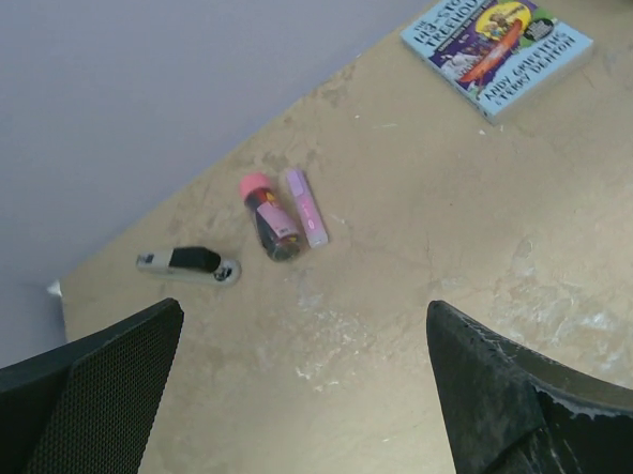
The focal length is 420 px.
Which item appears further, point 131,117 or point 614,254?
point 131,117

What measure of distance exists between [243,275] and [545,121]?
1.305 feet

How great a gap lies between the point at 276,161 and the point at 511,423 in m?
0.536

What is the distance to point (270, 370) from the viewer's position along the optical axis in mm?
468

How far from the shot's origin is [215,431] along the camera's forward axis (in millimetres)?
465

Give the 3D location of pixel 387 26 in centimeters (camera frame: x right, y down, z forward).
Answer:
(10.2, -30.4, 59.6)

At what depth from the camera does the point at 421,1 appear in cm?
59.0

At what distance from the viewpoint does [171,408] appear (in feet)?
1.644

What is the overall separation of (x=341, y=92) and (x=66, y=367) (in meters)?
0.564

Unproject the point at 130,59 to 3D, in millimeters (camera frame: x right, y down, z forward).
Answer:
(-216, -206, 485)

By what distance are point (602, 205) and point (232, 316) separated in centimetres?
42.1

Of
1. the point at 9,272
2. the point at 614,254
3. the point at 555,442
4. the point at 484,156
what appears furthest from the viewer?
the point at 9,272

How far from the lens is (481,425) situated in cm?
9.6

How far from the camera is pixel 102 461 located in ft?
0.313

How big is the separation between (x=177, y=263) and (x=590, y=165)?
1.559 ft

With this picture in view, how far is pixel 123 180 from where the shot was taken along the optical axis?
59.9 centimetres

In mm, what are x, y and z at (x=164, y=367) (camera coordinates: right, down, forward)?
(-48, 41, 133)

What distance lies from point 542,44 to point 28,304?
2.584ft

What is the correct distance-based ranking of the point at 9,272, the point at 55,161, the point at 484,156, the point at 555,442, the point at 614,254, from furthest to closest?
the point at 9,272
the point at 55,161
the point at 484,156
the point at 614,254
the point at 555,442

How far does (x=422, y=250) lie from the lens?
1.480 feet

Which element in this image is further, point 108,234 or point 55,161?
point 108,234

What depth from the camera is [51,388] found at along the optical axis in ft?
0.254

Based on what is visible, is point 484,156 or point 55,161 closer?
point 484,156
